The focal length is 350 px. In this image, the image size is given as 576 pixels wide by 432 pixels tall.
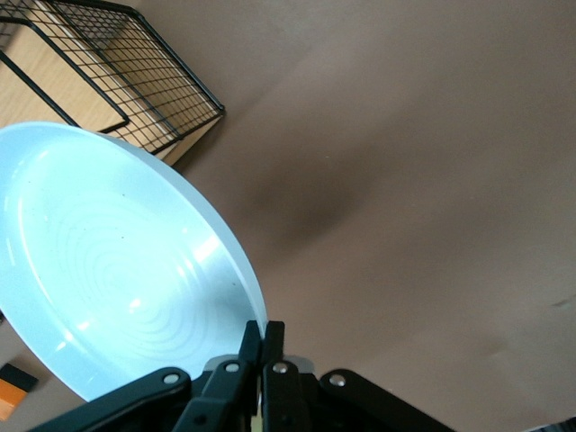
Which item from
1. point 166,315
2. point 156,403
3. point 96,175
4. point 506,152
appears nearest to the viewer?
point 156,403

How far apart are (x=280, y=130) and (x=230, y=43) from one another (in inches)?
4.81

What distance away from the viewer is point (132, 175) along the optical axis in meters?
0.154

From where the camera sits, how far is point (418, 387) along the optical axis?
644mm

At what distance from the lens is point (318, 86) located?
0.437 m

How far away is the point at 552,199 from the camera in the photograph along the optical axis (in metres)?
0.461

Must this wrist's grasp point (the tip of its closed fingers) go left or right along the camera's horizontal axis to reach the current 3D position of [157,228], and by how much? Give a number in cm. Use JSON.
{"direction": "left", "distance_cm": 5.3}

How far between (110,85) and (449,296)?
1.751 feet

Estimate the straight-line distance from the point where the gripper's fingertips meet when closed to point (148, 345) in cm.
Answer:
8.3

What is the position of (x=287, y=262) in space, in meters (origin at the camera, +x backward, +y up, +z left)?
(-0.556, -0.072, 0.004)

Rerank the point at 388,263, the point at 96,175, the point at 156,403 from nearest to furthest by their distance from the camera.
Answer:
the point at 156,403 → the point at 96,175 → the point at 388,263

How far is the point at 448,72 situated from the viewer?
412 millimetres

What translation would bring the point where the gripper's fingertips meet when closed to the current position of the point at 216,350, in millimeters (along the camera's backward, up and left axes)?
(-18, -10, 28)

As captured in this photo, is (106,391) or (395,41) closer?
(106,391)

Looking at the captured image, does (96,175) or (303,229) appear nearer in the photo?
(96,175)

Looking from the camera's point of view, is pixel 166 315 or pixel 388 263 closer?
pixel 166 315

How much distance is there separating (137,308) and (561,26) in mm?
497

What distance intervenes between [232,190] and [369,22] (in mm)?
280

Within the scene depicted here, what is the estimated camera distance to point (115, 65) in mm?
311

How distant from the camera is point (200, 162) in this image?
0.500 meters

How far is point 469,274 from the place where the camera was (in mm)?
525

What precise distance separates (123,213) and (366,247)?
41.1 cm

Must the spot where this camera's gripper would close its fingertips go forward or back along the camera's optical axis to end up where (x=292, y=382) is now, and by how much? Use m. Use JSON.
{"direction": "back", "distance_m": 0.055}

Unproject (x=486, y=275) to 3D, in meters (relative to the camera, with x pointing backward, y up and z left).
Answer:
(-0.523, -0.089, -0.297)

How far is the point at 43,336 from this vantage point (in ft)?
0.673

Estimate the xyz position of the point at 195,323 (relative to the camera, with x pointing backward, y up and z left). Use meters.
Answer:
(-0.183, -0.056, 0.050)

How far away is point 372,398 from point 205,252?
0.313 ft
